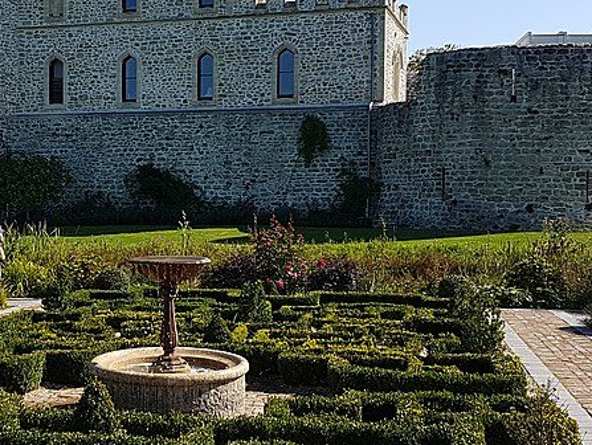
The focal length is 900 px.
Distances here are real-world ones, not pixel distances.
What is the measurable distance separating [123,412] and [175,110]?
24236mm

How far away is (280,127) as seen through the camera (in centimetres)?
3025

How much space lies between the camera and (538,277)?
17.5 meters

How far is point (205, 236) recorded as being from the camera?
2310 cm

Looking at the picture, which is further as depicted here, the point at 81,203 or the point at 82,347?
the point at 81,203

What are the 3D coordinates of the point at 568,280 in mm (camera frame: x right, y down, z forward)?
(4901, 1009, 17308)

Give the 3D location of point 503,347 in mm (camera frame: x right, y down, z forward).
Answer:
(2479, 1492, 11494)

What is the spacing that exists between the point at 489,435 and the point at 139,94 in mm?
25487

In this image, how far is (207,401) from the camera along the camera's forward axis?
27.0ft

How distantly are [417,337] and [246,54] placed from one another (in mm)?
20196

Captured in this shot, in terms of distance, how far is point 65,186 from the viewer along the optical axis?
3125 cm

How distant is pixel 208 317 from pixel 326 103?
18733mm

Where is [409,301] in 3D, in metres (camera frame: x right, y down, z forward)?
(1.73, 1.20, 14.52)

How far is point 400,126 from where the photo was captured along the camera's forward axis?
28.6 metres

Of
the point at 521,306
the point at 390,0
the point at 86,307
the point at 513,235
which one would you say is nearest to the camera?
the point at 86,307

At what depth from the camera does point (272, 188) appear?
1193 inches

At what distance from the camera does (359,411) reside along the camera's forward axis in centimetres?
802

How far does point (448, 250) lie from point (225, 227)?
9.98 meters

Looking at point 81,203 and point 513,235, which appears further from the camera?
point 81,203

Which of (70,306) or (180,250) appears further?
(180,250)

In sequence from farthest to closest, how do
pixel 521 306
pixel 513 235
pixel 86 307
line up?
1. pixel 513 235
2. pixel 521 306
3. pixel 86 307

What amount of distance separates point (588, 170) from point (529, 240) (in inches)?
233

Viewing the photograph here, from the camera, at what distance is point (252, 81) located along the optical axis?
30.4m
